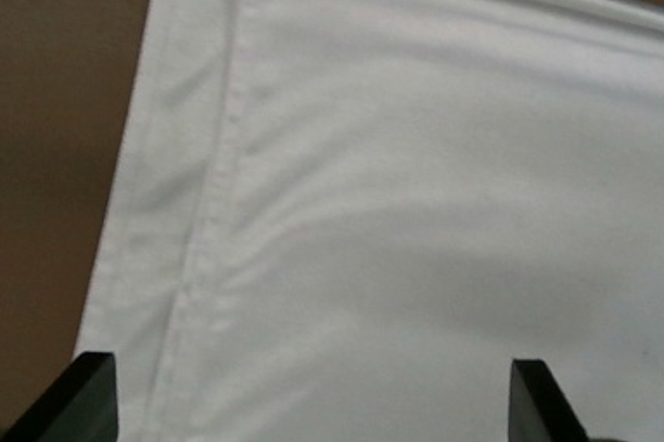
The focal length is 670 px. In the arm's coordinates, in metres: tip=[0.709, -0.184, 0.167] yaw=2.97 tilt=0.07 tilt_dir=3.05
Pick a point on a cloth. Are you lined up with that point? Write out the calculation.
Cloth: at (414, 168)
Where the gripper would land: (312, 235)
Gap right in the image ≈ 0.051 m
Gap up in the image ≈ 0.032 m
Image right, in the arm's axes = (cos(yaw), sin(yaw)) = (cos(2.97), sin(2.97)) = (-0.985, 0.171)
Image up, in the arm's axes = (-sin(yaw), cos(yaw)) = (-0.171, -0.985)
Move = gap right × image right + gap up × image up = 0.051 × (-0.985, 0.171) + 0.032 × (-0.171, -0.985) = (-0.056, -0.023) m
New position = tip + move = (0.709, -0.184) + (-0.056, -0.023) = (0.653, -0.207) m
Length of the move = √((-0.056)² + (-0.023)²) = 0.061 m
Lined up (within 0.02 m)? 0.061 ≥ 0.02, so no
